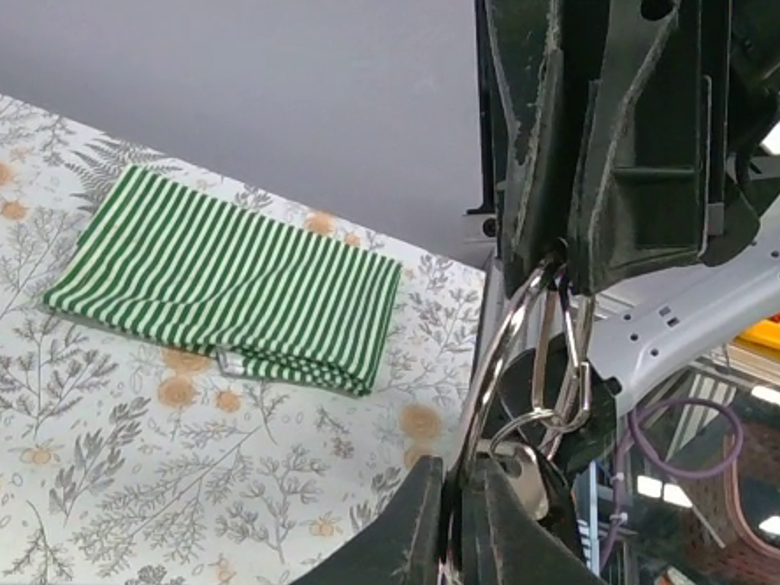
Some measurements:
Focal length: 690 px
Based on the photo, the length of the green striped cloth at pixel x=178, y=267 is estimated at 26.9 cm.
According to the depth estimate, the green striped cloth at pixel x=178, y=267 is 59.7 cm from the camera.
